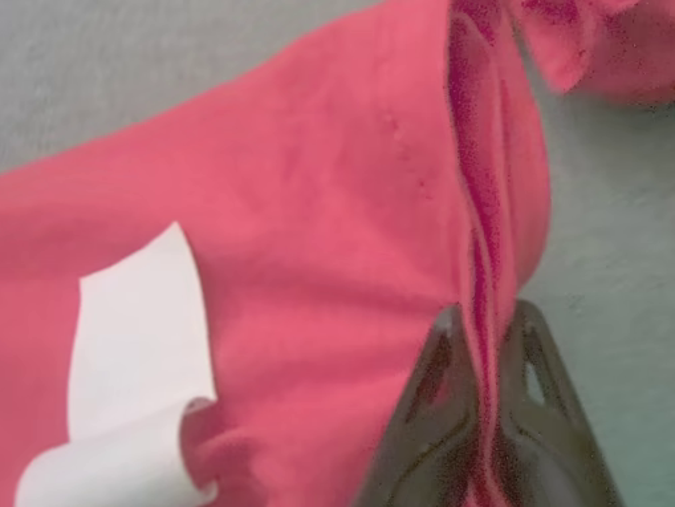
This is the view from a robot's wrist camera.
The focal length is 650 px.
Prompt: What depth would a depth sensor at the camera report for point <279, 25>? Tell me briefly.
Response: Roughly 22.4 centimetres from the viewpoint.

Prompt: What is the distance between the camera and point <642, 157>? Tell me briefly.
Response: It's roughly 17.3 centimetres from the lens.

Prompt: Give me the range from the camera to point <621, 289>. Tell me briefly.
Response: I'd estimate 15.6 centimetres.

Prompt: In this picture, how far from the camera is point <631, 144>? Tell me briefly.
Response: 17.6 centimetres or so.

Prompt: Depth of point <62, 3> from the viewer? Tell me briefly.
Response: Somewhere near 24.9 centimetres.

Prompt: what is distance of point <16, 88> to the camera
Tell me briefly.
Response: Looks like 22.9 centimetres.

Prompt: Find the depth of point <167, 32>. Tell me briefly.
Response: Maybe 23.2 centimetres.

